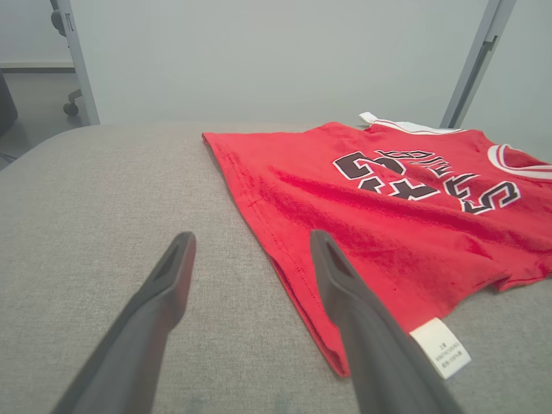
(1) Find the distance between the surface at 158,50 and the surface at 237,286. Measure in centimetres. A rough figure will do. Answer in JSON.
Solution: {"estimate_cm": 68}
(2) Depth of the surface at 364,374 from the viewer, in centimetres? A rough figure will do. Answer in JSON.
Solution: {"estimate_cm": 6}
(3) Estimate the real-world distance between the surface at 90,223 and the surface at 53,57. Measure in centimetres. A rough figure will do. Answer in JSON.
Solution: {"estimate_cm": 308}
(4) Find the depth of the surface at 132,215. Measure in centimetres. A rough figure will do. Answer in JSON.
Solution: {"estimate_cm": 25}
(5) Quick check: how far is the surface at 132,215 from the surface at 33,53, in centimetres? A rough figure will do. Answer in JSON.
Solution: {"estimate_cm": 317}
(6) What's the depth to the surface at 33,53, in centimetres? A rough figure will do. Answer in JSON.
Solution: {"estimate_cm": 234}
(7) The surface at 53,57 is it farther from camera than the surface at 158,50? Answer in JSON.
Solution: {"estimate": true}
